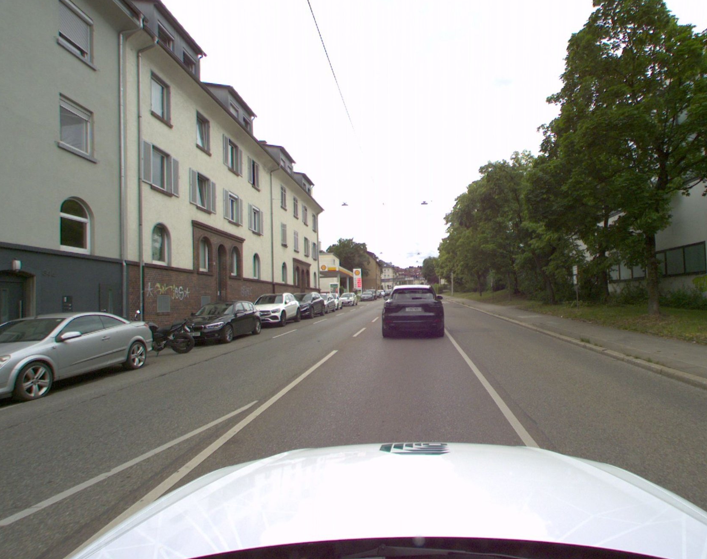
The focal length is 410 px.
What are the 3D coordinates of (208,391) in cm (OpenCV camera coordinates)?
(-227, 178, 700)

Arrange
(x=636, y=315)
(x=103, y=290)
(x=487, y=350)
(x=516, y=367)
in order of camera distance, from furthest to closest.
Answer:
(x=103, y=290) > (x=636, y=315) > (x=487, y=350) > (x=516, y=367)

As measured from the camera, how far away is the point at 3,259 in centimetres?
1191

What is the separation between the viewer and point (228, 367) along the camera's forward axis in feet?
30.8

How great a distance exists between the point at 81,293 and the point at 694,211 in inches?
934

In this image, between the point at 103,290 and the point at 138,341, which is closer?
the point at 138,341

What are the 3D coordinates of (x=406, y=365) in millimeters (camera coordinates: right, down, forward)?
(1092, 1694, 8168)

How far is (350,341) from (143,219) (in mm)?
10585

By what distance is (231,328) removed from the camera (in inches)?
588

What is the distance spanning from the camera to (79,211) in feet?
55.3

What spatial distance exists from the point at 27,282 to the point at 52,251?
1095 millimetres

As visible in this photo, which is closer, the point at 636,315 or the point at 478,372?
the point at 478,372

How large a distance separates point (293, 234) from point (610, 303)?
1046 inches

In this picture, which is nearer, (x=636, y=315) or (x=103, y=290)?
(x=636, y=315)

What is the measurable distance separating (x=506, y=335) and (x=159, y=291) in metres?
14.1

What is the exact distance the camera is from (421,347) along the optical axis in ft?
34.6

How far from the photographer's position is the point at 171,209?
1954cm

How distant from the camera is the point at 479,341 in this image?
37.4 feet

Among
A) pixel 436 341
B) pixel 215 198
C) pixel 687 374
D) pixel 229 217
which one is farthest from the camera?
pixel 229 217

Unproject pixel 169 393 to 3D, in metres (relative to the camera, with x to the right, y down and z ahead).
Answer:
(-2.89, 1.81, 7.07)

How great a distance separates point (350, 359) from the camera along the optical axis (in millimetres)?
9159

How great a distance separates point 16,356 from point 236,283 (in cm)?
1834

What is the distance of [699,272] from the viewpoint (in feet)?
52.7
